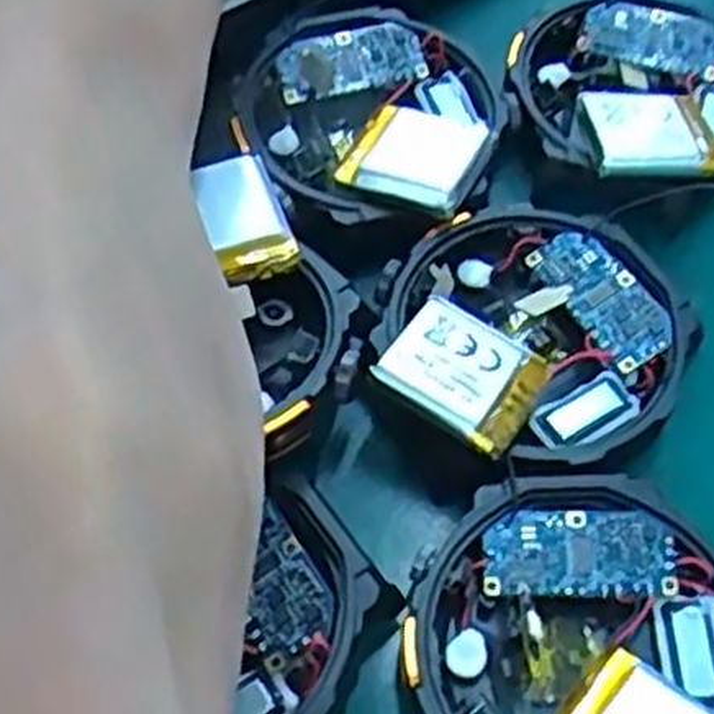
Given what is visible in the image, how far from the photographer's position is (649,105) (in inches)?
7.67

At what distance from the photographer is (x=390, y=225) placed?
0.598ft

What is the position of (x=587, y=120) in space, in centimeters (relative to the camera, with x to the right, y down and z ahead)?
(4.2, -4.3, 19.2)

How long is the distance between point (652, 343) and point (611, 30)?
77 mm

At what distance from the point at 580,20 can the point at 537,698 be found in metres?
0.134

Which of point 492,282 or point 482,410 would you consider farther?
point 492,282

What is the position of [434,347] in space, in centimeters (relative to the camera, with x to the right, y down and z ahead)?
(1.2, -0.1, 16.1)

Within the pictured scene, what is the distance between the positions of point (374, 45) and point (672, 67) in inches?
2.32

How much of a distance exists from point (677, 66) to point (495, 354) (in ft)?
0.275

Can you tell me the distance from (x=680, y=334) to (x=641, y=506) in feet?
0.106

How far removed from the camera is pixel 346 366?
15.9 cm

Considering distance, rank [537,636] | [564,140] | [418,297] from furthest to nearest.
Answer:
[564,140]
[418,297]
[537,636]

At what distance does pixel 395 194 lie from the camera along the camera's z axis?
0.596 feet

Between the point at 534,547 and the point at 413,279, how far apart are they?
0.161ft

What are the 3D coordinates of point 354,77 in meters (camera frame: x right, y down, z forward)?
(0.000, -0.053, 0.204)

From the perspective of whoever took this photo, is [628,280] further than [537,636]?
Yes

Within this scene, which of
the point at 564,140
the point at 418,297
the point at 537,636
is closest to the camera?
the point at 537,636

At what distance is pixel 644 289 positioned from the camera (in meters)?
0.173

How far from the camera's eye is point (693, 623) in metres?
0.148

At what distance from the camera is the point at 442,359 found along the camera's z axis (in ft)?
0.526

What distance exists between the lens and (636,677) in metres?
0.140

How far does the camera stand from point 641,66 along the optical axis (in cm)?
20.8

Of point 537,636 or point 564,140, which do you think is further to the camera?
point 564,140
